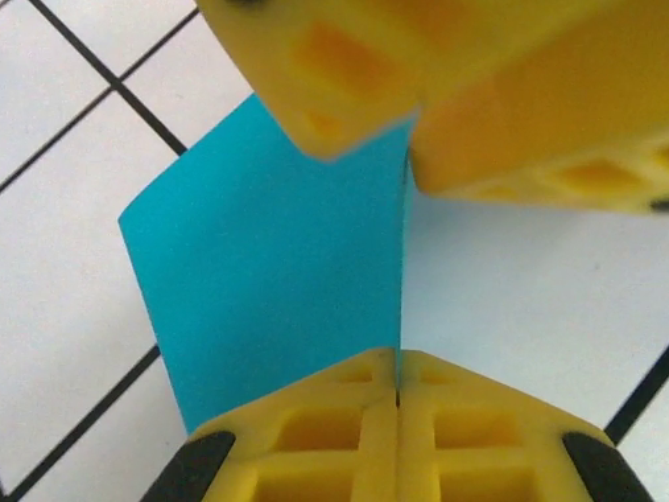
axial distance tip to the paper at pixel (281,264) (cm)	5
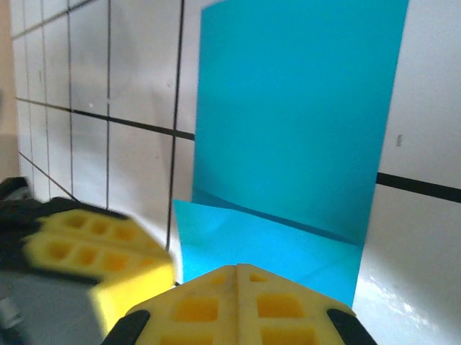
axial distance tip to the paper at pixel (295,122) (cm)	5
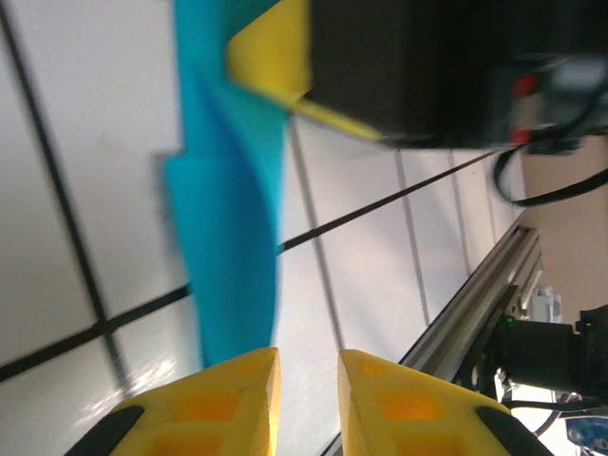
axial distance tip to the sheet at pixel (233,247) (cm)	5
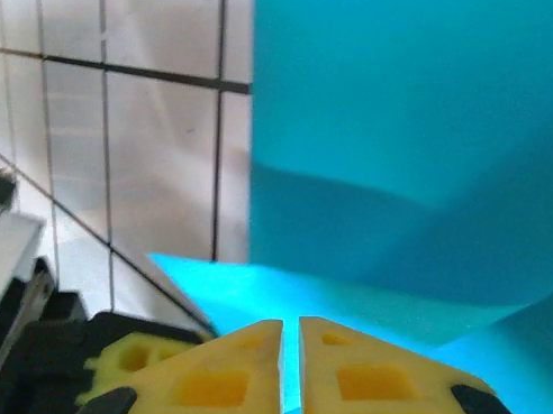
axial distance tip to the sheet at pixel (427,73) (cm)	3
